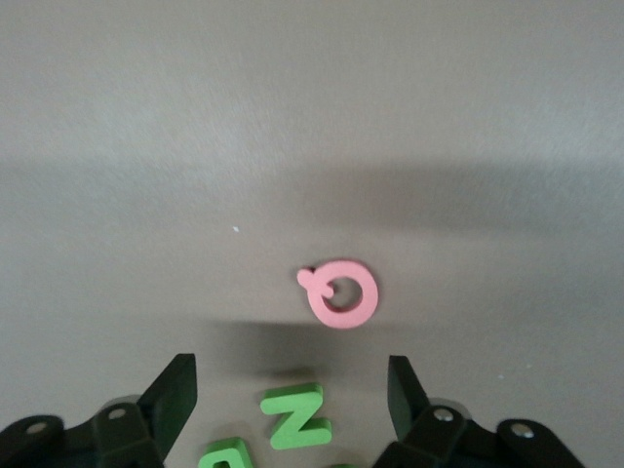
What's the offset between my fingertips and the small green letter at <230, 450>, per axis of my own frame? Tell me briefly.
Estimate: 3 cm to the left, 5 cm down and 3 cm forward.
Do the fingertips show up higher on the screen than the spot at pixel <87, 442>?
Yes.
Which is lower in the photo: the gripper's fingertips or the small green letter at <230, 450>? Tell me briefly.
The small green letter at <230, 450> is lower in the photo.
